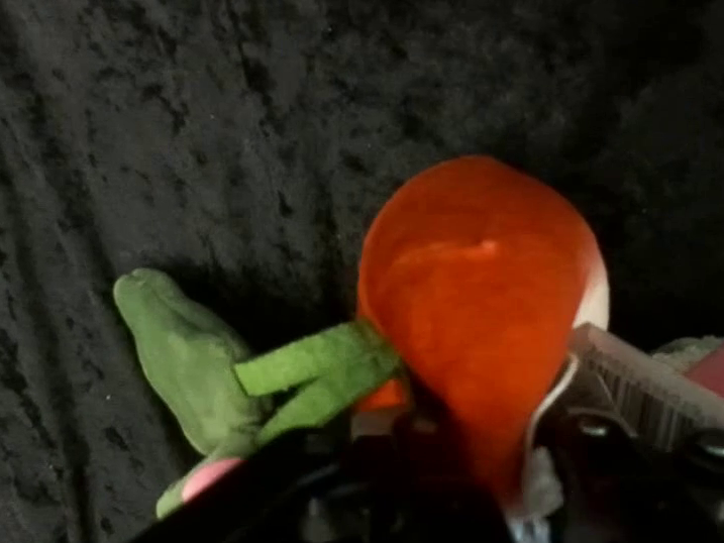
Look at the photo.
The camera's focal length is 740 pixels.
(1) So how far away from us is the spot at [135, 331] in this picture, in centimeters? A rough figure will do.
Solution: 24 centimeters.
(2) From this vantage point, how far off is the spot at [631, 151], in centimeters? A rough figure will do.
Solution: 18 centimeters.
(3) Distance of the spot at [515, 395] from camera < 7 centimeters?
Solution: No.
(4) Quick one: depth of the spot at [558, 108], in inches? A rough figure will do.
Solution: 7 inches.
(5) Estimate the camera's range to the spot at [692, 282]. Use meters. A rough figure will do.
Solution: 0.19 meters.
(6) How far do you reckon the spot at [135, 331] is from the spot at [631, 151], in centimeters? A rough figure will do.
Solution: 16 centimeters.
